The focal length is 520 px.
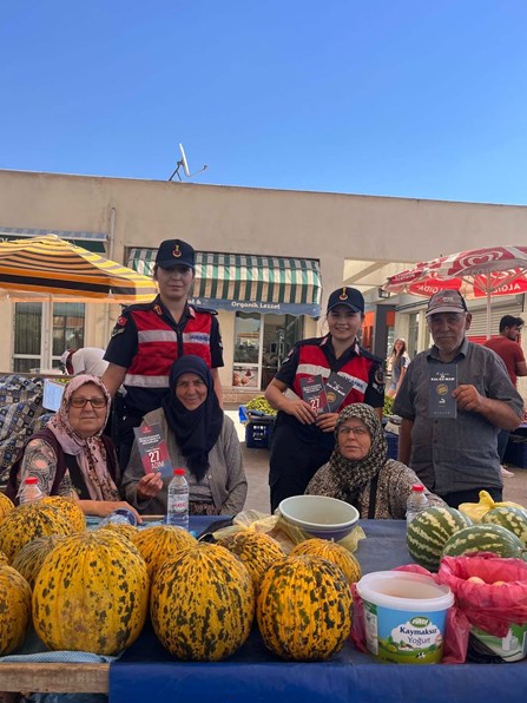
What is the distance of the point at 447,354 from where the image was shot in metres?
3.26

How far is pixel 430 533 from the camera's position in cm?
186

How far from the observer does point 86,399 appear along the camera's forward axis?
2824 millimetres

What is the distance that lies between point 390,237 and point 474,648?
14060 millimetres

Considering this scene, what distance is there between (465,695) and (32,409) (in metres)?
4.09

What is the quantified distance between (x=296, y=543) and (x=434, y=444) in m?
1.46

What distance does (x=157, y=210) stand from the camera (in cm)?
1409

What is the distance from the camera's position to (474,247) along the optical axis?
1457 cm

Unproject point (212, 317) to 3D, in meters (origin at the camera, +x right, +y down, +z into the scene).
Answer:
(-0.36, -0.24, 3.68)

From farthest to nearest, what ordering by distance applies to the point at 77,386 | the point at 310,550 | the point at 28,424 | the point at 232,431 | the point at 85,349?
the point at 85,349 > the point at 28,424 > the point at 232,431 > the point at 77,386 > the point at 310,550

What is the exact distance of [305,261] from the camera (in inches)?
567

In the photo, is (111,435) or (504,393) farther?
(111,435)

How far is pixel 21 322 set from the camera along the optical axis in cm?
1415

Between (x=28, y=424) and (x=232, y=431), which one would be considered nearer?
(x=232, y=431)

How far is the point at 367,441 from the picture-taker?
284 centimetres

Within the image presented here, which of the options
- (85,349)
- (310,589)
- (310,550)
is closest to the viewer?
(310,589)

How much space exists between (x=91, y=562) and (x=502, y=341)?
746 centimetres

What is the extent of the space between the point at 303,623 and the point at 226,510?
1.88 meters

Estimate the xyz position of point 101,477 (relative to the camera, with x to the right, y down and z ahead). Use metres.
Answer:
(-0.92, 0.72, 2.94)

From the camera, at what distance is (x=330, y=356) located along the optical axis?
11.4ft

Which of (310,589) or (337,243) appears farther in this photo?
(337,243)

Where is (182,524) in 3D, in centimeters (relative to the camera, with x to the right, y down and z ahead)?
(-38, 81, 241)

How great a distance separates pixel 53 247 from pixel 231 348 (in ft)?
28.3
